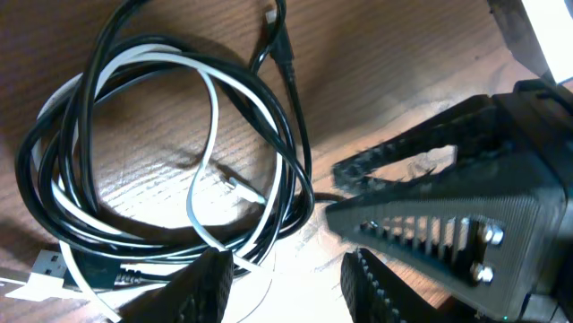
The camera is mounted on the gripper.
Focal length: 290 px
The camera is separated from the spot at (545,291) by 10 centimetres.
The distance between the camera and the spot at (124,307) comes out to 15 centimetres.
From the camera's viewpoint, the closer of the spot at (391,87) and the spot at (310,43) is the spot at (310,43).
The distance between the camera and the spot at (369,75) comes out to 19 centimetres.
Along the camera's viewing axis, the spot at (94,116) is 13 centimetres out.
